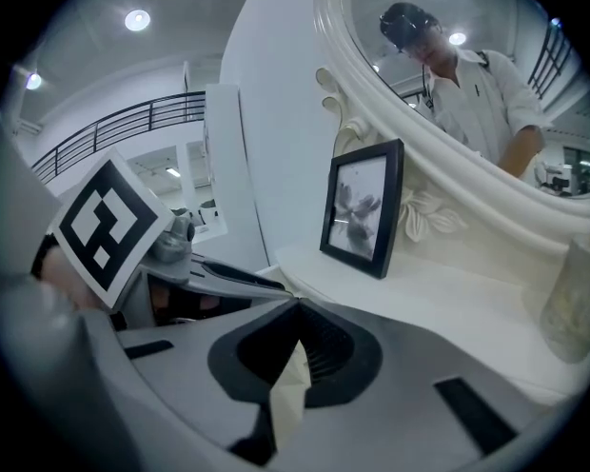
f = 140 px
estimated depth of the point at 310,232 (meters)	0.475
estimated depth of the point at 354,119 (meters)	0.167
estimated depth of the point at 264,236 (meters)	1.124
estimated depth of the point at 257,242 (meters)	1.163
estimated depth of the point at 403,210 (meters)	0.161
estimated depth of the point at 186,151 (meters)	2.280
